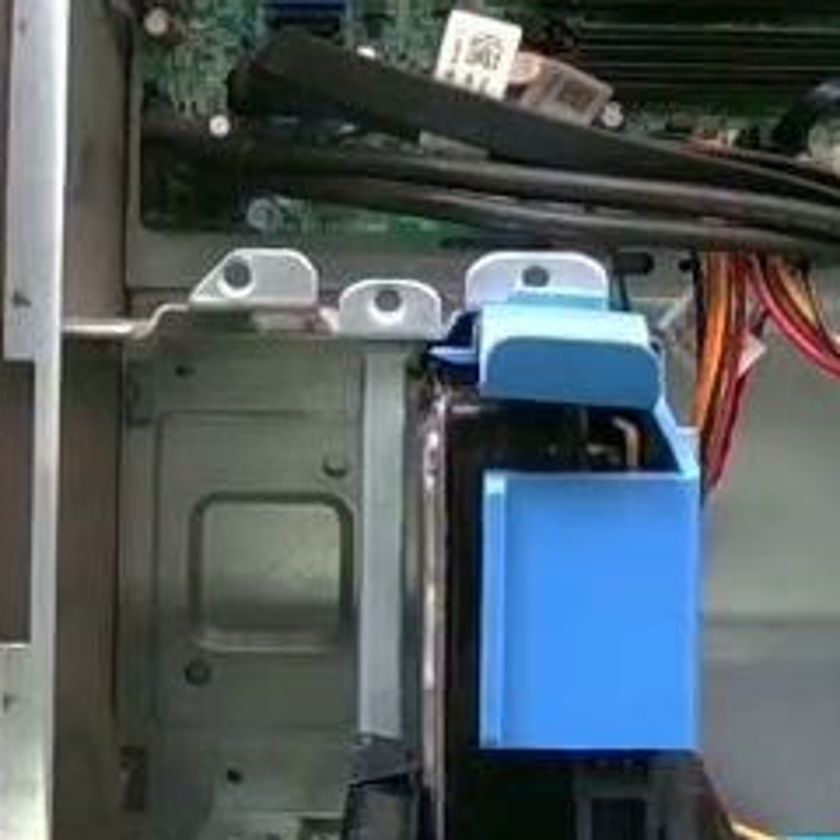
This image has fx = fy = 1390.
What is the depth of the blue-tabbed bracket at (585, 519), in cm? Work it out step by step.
Actual span ~ 2.0 cm
Edges: (483, 531), (698, 507)
Span in the image = sqrt((698 - 483)**2 + (531 - 507)**2) = 216 px
Depth = focal length * actual span / span in the image = 1390 * 2.0 / 216 = 12.9 cm
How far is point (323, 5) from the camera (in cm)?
30.7
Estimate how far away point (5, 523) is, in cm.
15.4
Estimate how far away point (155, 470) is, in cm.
31.8
